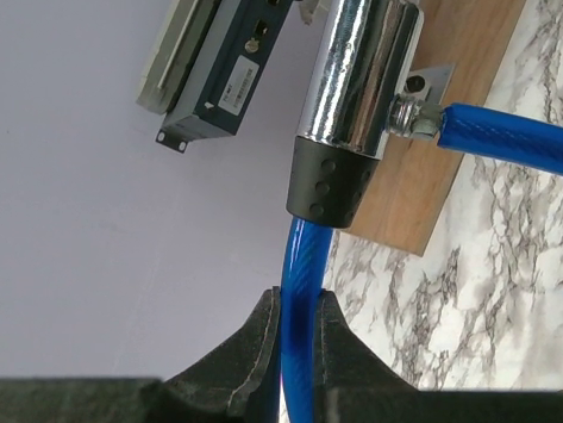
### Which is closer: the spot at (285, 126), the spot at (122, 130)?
The spot at (122, 130)

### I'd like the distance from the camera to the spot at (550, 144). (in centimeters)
About 11.8 centimetres

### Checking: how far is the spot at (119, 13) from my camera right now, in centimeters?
About 68.4 centimetres

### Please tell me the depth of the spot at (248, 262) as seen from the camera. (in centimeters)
About 77.9 centimetres

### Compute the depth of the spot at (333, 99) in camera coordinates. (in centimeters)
About 11.9 centimetres

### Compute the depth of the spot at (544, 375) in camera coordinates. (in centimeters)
About 38.9 centimetres

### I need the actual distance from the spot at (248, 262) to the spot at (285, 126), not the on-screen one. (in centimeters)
About 23.6 centimetres

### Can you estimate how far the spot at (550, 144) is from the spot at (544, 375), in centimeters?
About 35.7 centimetres

